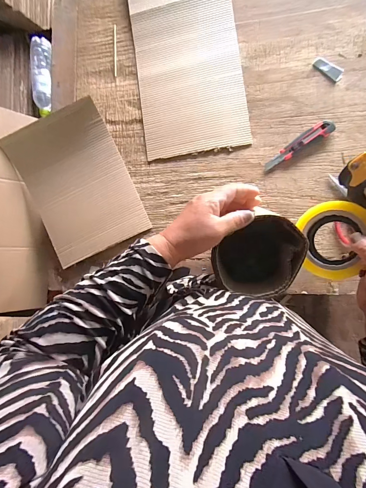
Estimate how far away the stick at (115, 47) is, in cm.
77.4
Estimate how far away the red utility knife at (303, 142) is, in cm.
66.3
